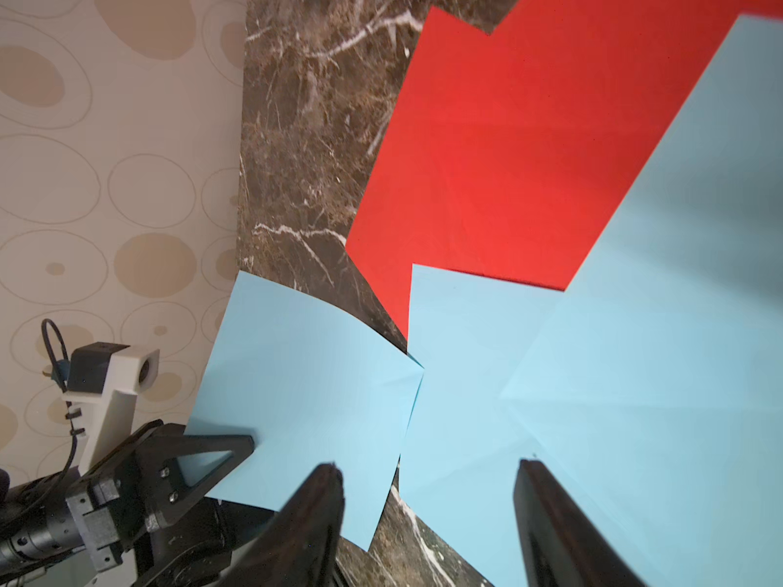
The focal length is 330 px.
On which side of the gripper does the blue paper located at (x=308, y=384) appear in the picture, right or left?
left

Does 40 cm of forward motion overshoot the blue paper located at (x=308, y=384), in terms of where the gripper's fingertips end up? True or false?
true

